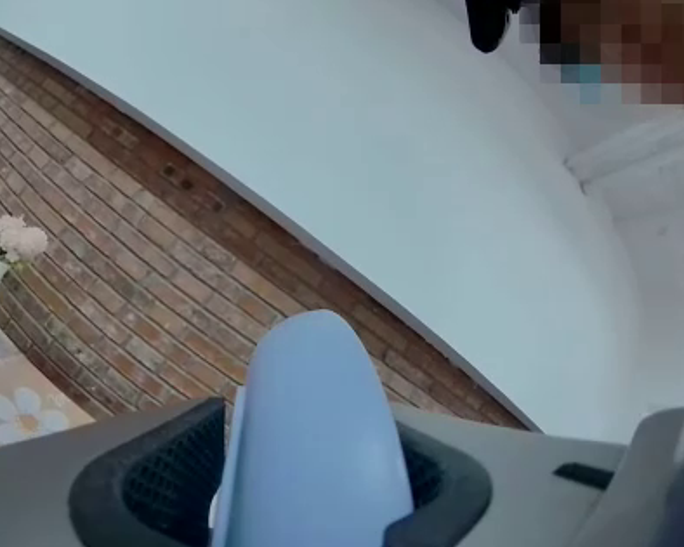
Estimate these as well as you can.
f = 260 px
distance camera the surface at (315,120)
[A] 166 millimetres [B] 346 millimetres [C] 722 millimetres
Answer: [C]
Is the separation between the surface at (478,112) and the camera under 2400 millimetres?
[A] Yes [B] No
Answer: [A]
Is the surface at (348,250) less than 1400 millimetres out from the lens?
[A] No [B] Yes
Answer: [B]
Compared with the surface at (389,79), is the surface at (165,176) farther from the camera?
[A] No [B] Yes
Answer: [A]
